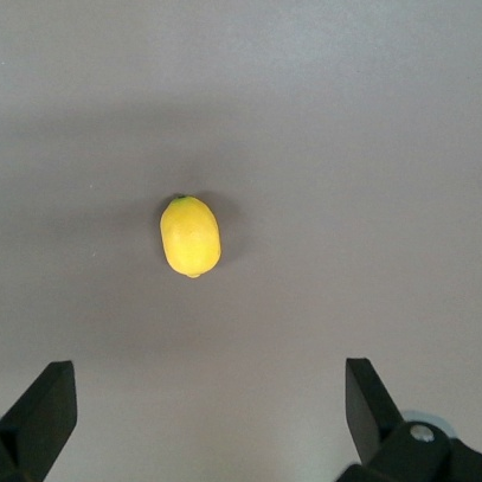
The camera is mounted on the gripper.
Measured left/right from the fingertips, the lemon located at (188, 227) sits 4cm to the left.
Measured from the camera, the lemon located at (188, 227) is 47cm away.
